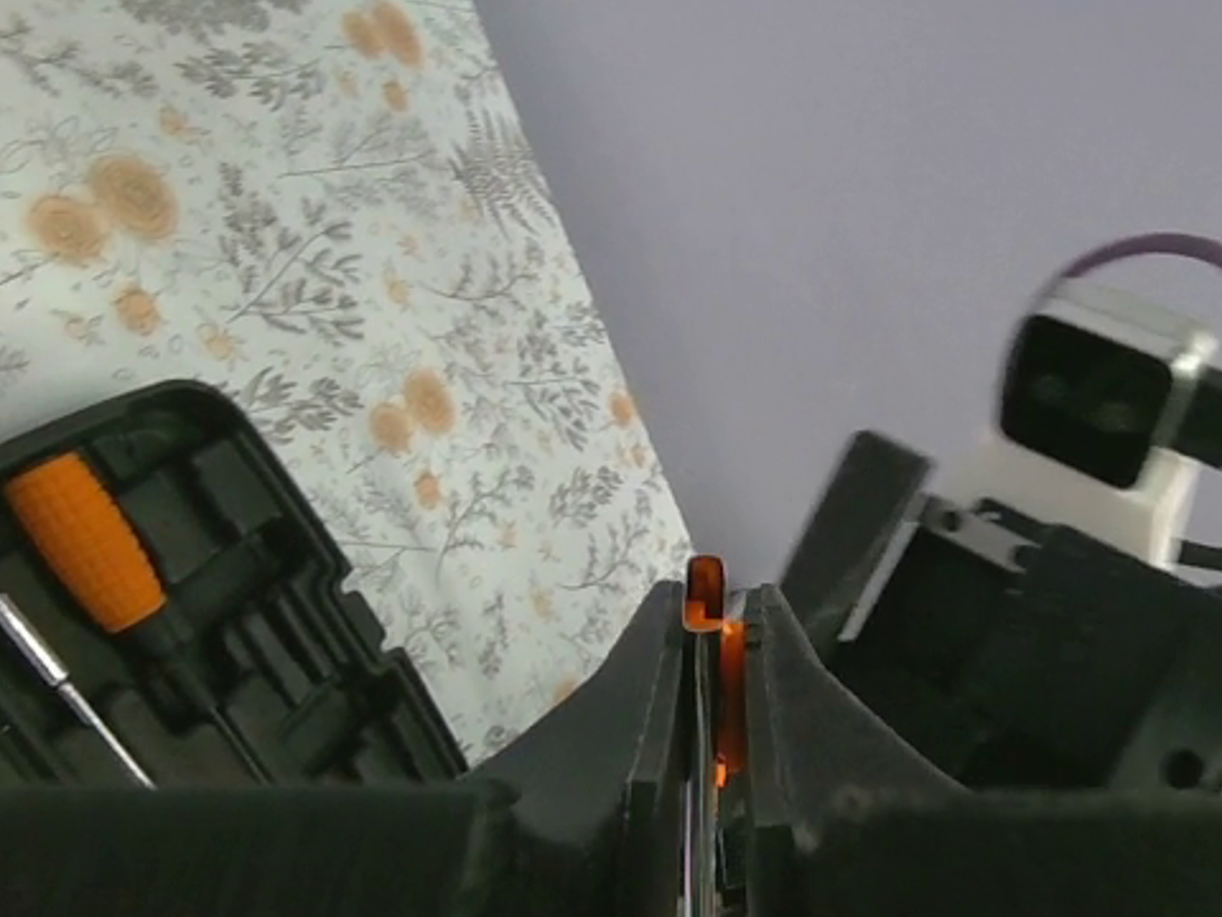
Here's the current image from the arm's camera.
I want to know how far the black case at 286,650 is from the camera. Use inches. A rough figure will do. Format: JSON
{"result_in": 16}

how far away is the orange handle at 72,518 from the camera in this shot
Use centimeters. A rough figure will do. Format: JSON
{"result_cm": 33}

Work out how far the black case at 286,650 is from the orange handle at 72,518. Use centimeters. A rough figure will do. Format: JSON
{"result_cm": 10}

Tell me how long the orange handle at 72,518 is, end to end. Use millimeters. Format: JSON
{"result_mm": 62}

